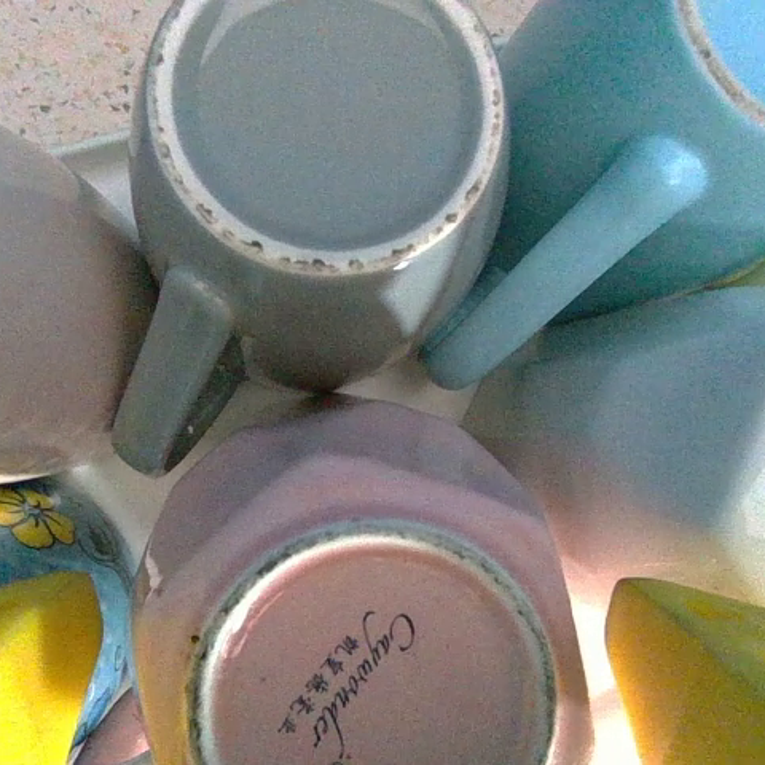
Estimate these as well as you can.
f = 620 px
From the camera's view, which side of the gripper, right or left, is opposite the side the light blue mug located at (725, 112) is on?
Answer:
left
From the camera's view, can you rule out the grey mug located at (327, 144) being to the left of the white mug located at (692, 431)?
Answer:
no
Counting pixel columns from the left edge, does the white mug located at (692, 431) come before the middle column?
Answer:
no
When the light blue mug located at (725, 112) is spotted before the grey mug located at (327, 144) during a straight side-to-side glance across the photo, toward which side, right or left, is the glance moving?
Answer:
left
